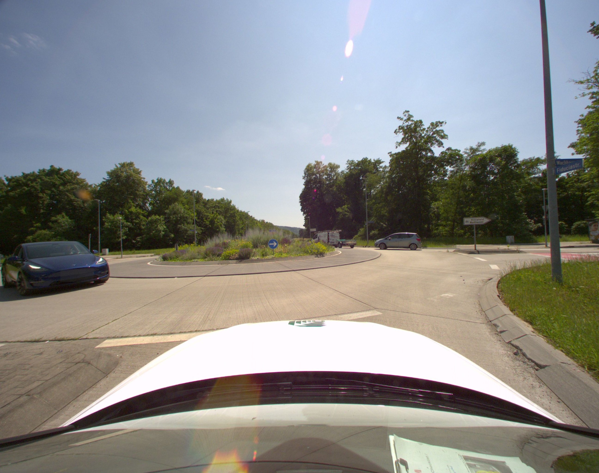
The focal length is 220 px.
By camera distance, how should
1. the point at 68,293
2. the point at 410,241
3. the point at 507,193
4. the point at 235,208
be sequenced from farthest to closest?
the point at 235,208
the point at 507,193
the point at 410,241
the point at 68,293

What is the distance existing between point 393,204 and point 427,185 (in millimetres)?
5547

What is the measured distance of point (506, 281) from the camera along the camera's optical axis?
5373 millimetres

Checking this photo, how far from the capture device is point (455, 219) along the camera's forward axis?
3342 centimetres

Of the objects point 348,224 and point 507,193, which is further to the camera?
point 348,224

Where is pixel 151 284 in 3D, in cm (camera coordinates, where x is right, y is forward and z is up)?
(-497, 734, -161)

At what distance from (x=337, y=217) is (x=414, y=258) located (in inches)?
1623

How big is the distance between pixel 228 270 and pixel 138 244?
4380cm

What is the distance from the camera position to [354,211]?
58547mm

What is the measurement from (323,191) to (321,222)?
8992mm

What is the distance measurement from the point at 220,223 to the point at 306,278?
186ft

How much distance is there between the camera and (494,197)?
34.1 m

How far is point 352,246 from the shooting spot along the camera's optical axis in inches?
1000

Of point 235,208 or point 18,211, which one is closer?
point 18,211

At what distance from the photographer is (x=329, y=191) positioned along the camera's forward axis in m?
58.3

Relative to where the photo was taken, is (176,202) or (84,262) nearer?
(84,262)

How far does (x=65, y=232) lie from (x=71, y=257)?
150 ft

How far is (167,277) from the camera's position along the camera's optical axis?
27.9 ft

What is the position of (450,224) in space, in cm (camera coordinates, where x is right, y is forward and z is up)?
(2503, 3810, 186)

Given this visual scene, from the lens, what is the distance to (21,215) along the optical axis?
129 ft

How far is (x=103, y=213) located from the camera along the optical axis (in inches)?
1644

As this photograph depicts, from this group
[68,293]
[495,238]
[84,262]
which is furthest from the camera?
[495,238]

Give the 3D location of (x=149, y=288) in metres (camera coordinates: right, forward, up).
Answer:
(-4.68, 6.81, -1.60)
